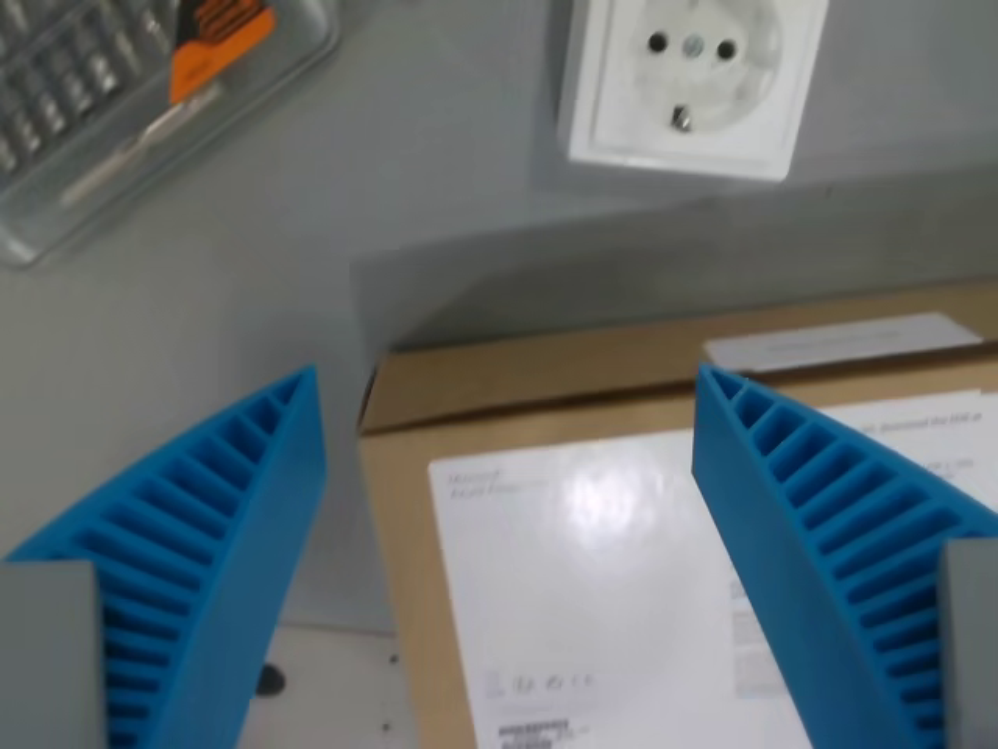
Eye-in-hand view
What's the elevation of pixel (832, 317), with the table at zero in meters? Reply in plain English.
Relative to the table, the height of pixel (832, 317) is 0.023 m.
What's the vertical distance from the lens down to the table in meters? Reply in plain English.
The lens's height over the table is 0.309 m.
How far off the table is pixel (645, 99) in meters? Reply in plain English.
Relative to the table, the height of pixel (645, 99) is 0.042 m.
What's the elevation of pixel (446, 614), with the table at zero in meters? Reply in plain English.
Relative to the table, the height of pixel (446, 614) is 0.062 m.
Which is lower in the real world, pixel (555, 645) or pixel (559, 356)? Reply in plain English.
Of pixel (555, 645) and pixel (559, 356), pixel (559, 356) is lower.
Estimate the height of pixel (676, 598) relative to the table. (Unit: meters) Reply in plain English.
Pixel (676, 598) is 0.063 m above the table.
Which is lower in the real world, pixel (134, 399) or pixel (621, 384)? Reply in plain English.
Of pixel (134, 399) and pixel (621, 384), pixel (134, 399) is lower.
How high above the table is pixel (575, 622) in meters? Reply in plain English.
Pixel (575, 622) is 0.062 m above the table.
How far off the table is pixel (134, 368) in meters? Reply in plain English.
Measured up from the table, pixel (134, 368) is at 0.000 m.
